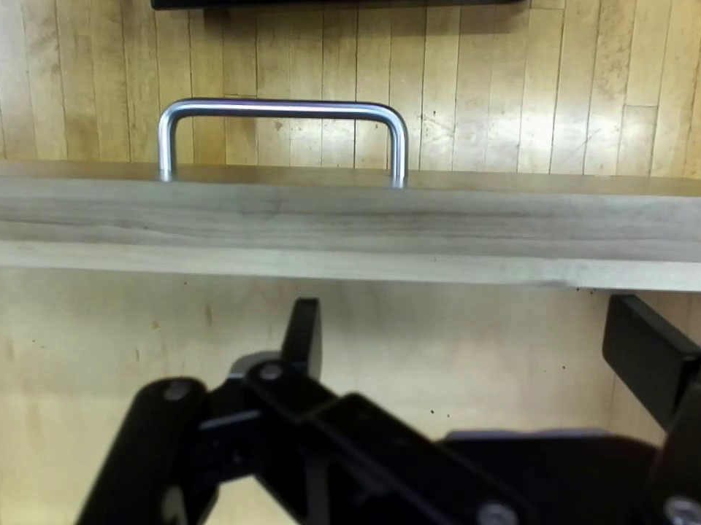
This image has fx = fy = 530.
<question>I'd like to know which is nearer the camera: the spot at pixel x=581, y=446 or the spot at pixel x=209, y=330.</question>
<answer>Going with the spot at pixel x=581, y=446.</answer>
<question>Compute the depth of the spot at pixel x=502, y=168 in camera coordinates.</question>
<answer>The camera is 37.0 inches from the spot at pixel x=502, y=168.</answer>
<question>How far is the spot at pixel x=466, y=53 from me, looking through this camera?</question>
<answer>Looks like 35.6 inches.</answer>
